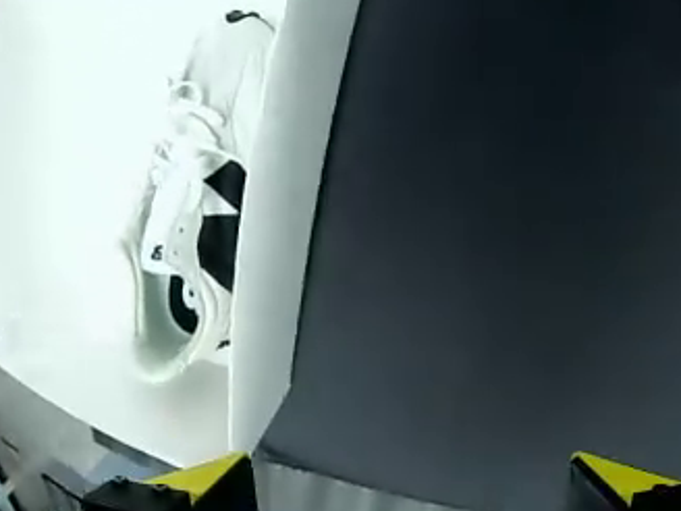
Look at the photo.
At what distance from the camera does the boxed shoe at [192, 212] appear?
I'd say 11.6 inches.
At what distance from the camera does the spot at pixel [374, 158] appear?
I'd say 13.4 inches.
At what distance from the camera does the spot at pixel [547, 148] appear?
I'd say 12.0 inches.
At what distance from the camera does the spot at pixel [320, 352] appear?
I'd say 15.9 inches.
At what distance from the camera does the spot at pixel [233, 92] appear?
I'd say 11.4 inches.
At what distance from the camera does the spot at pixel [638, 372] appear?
I'd say 13.1 inches.
